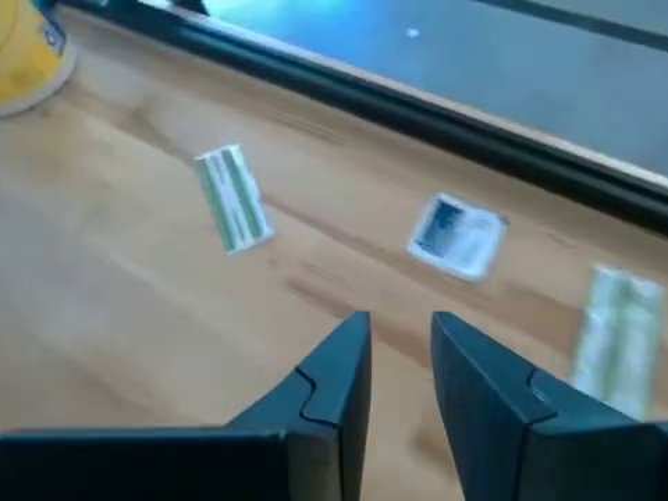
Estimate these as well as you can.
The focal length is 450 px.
Give the 3D distance separating the spot at (210, 423) and the white square @ (455, 231).
Answer:
191 millimeters
What is the distance between the spot at (362, 242) and the spot at (610, 110), measured point to point?
Answer:
1541 millimeters
So which is further, the spot at (486, 419) or the spot at (180, 317)?
Answer:
the spot at (180, 317)
how far apart the spot at (38, 395) and the spot at (180, 317)
Answer:
97 millimeters
Check: the white square @ (455, 231) nearer than 100 millimeters to camera?
Answer:
no
